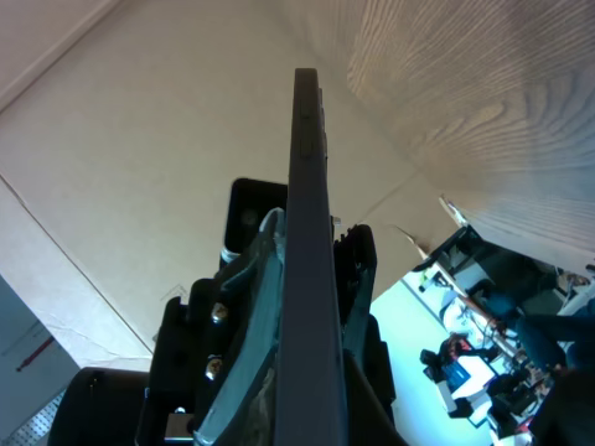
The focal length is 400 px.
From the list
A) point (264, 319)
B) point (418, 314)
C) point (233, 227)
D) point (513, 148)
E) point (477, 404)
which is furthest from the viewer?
point (418, 314)

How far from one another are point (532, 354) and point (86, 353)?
169.9 cm

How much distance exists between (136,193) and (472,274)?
3075mm

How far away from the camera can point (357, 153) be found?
2.662 feet

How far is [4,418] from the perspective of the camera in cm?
260.5

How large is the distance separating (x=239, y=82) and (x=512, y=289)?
2961 mm

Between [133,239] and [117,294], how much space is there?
122 millimetres

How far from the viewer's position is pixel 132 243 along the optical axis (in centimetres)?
86.0

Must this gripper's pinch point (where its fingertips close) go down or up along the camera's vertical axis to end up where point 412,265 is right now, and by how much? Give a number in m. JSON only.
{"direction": "down", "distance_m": 0.054}

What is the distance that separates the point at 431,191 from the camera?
808 millimetres

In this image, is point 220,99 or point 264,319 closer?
point 264,319

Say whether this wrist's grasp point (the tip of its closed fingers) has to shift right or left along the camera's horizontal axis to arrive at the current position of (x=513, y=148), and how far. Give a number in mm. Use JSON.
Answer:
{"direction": "right", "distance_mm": 208}

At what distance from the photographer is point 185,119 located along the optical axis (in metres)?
0.837

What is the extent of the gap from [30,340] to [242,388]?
3022 millimetres

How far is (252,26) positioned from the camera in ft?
2.672

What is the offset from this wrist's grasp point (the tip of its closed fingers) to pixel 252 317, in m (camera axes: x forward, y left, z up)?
(0.019, 0.018, 0.008)

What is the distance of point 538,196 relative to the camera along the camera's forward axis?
415 millimetres

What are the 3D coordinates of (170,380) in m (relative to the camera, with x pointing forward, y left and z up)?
(0.166, 0.051, -0.064)

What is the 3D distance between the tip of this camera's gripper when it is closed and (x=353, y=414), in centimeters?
3.3

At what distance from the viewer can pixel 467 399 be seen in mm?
2065

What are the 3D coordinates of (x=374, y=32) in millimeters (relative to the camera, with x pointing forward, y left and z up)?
(459, -91, 221)

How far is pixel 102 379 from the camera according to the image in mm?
225

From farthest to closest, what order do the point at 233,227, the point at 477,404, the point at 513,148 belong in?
the point at 477,404
the point at 513,148
the point at 233,227

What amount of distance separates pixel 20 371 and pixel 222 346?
3.081m

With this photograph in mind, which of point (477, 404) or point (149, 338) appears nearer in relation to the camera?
point (149, 338)

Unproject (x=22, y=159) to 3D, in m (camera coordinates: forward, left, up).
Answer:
(0.857, 0.561, 0.131)
